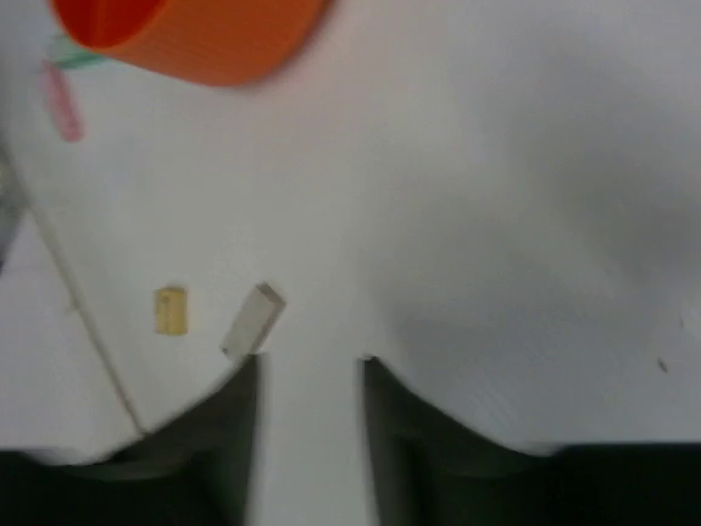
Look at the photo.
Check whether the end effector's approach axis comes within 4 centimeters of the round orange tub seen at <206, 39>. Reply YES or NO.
NO
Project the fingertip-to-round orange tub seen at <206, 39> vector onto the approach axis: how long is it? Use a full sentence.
Along where the gripper points, the separation between its tips and the round orange tub seen at <206, 39> is 15.4 centimeters.
